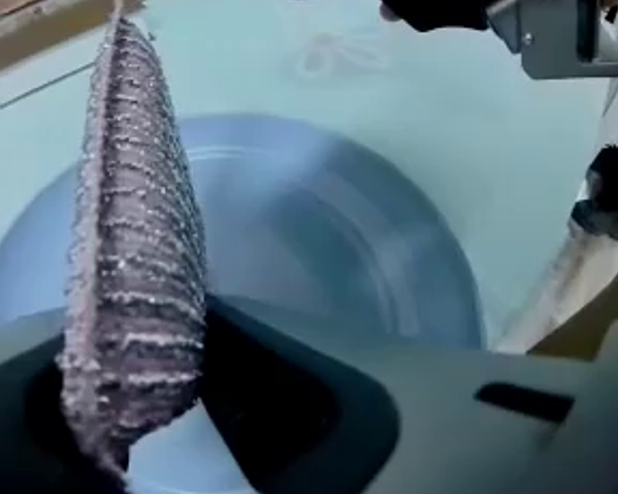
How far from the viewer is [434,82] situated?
0.290 metres

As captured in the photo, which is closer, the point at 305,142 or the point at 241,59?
the point at 305,142

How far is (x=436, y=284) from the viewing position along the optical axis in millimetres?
172

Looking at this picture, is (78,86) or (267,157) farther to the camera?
(78,86)

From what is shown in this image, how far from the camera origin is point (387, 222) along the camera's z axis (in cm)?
18.9

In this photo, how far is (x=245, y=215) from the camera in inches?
7.93

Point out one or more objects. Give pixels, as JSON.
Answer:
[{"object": "scrubber", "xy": [127, 237]}]

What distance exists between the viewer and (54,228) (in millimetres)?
158

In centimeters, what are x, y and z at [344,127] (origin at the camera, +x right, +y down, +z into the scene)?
(3.1, -8.9, 25.3)

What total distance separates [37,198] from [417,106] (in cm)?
29.7

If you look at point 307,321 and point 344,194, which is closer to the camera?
point 307,321

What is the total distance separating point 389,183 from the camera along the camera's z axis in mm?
189

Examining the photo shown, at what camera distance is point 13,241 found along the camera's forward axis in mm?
138

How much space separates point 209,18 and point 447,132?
0.320 m

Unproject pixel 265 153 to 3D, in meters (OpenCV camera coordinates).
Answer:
(-0.026, -0.059, 0.208)

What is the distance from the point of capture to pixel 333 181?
20.0 cm

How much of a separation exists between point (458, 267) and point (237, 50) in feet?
0.948

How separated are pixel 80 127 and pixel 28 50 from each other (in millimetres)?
155
